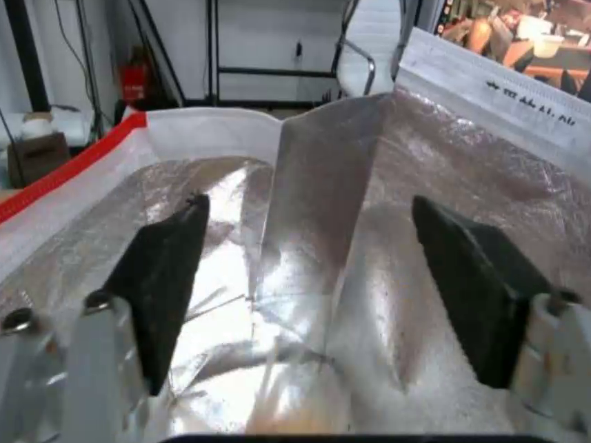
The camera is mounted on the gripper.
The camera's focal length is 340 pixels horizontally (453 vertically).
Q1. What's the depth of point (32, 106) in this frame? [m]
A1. About 1.135 metres.

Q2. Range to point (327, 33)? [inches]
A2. That's 115.8 inches.

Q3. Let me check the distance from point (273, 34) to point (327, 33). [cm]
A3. Just about 48.5 centimetres.

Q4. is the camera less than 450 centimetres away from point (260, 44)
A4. yes

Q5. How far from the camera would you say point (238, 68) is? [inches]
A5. Depth: 112.1 inches.

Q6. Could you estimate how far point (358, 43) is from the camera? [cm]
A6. It's 226.3 centimetres away.

